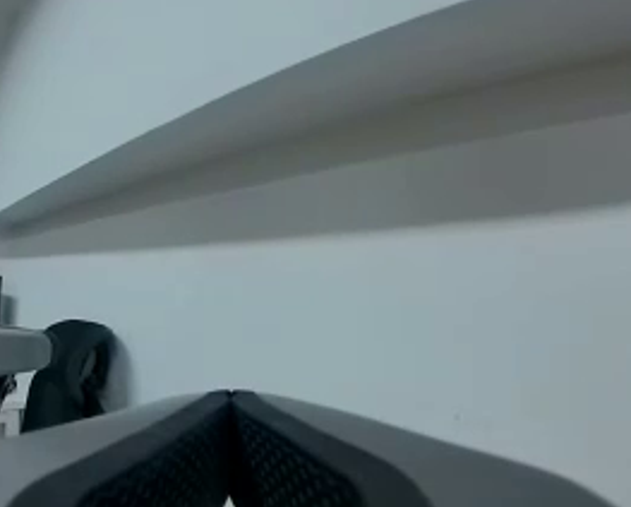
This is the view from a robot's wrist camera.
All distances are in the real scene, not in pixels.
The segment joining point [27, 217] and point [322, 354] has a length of 137 cm.
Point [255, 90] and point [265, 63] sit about 4 cm from each other.
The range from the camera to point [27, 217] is 117 cm.
